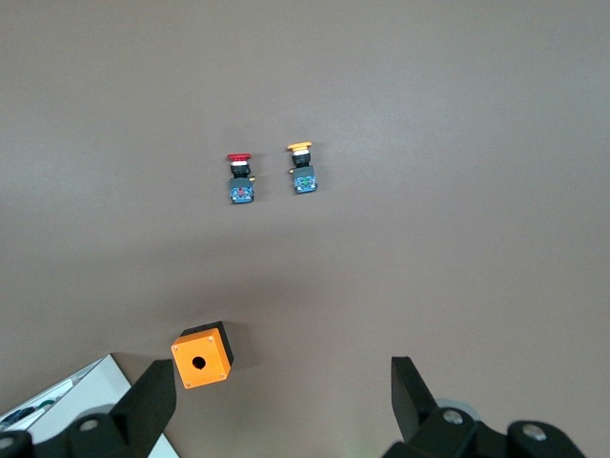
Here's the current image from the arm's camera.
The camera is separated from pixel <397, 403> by 136 mm.
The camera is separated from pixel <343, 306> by 638 mm.
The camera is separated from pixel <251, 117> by 592 mm.
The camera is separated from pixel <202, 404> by 667 mm.
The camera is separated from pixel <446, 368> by 653 mm.
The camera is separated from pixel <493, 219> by 614 mm.
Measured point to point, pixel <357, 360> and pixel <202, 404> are 293 mm apart.
